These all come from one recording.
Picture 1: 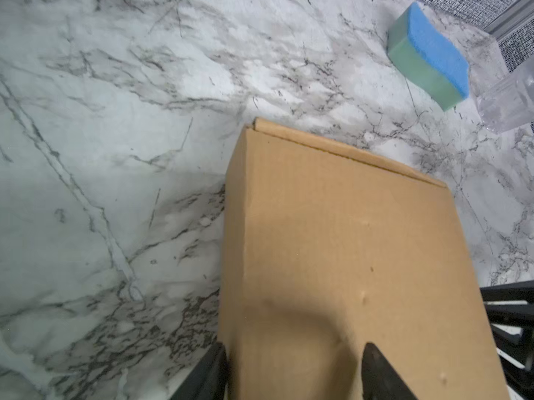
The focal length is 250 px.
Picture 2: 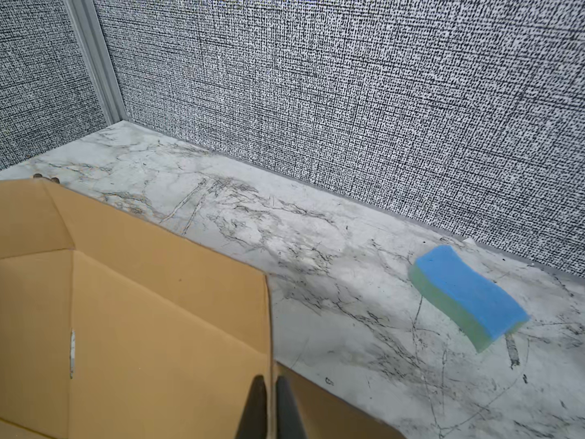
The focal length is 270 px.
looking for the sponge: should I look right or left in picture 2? Right.
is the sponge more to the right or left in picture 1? Right.
